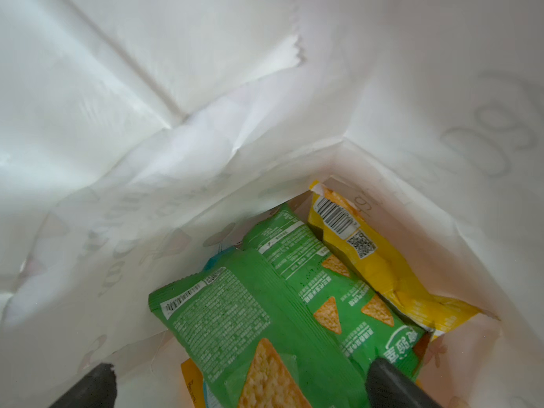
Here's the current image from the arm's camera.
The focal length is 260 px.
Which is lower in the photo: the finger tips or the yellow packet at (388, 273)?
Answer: the finger tips
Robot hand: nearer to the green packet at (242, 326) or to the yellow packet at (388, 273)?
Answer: the green packet
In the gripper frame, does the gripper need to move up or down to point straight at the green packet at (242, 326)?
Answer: down
